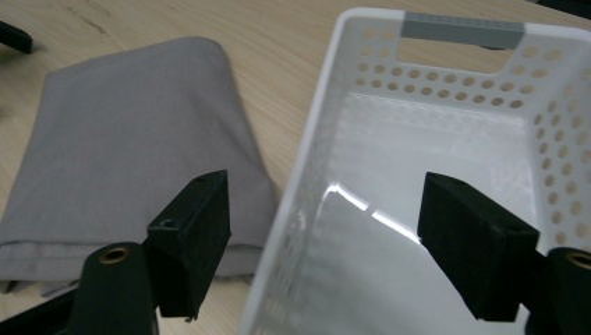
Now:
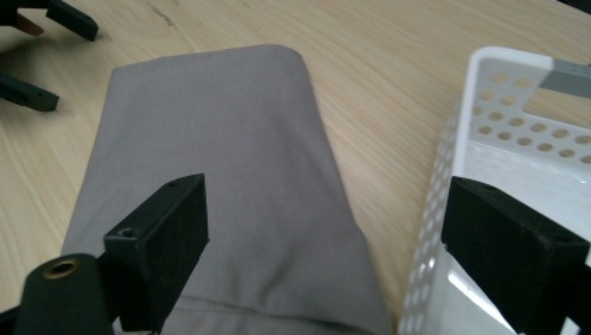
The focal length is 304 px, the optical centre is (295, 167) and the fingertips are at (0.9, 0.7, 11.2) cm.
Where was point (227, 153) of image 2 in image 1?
[147, 127]
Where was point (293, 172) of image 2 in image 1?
[205, 135]
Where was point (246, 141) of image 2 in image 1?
[163, 115]
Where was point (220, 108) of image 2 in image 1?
[141, 92]
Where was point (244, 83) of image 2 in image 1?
[163, 69]
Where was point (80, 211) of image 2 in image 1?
[15, 194]
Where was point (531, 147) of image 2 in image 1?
[415, 92]
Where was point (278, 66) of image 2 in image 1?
[194, 53]
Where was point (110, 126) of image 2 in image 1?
[44, 121]
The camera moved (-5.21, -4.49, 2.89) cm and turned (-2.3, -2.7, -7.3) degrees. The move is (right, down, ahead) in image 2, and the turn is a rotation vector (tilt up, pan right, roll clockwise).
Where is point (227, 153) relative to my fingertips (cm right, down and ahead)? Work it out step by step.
Match in image 1: (147, 127)
Lens distortion: small
Corrected for the turn = (147, 127) rotated by (2.3, 2.7, 7.3) degrees = (170, 98)
Shift in x = 170 - 227 = -57 px
Pixels from centre = 170 - 295 = -125 px
Depth = (focal length * move right - pixels from centre * move ahead) / shift = (304 * (-5.21) - (-125) * 2.89) / (-57) = (-1583.84 - (-361.25)) / (-57) = -1222.59 / (-57) = 21.4 cm
Right of the camera = (x - centre x) * depth / focal length = (227 - 295) * 21.4 / 304 = -4.8 cm
Down from the camera = (y - centre y) * depth / focal length = (153 - 167) * 21.4 / 304 = -1.0 cm
Offset = (right, down, depth) - fingertips = (-4.8, -1.0, 21.4) - (0.9, 0.7, 11.2) = (-5.7, -1.7, 10.2) cm
If I closed now, would that point be between the fingertips? no
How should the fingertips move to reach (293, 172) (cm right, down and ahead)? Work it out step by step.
Match in image 1: (205, 135)
Lens distortion: small
Corrected for the turn = (205, 135) rotated by (2.3, 2.7, 7.3) degrees = (225, 113)
Shift in x = 225 - 293 = -68 px
Pixels from centre = 225 - 295 = -70 px
Depth = (focal length * move right - pixels from centre * move ahead) / shift = (304 * (-5.21) - (-70) * 2.89) / (-68) = (-1583.84 - (-202.3)) / (-68) = -1381.54 / (-68) = 20.3 cm
Right of the camera = (x - centre x) * depth / focal length = (293 - 295) * 20.3 / 304 = -0.1 cm
Down from the camera = (y - centre y) * depth / focal length = (172 - 167) * 20.3 / 304 = 0.3 cm
Offset = (right, down, depth) - fingertips = (-0.1, 0.3, 20.3) - (0.9, 0.7, 11.2) = (-1.0, -0.4, 9.1) cm
If I closed now, would that point be between the fingertips? no
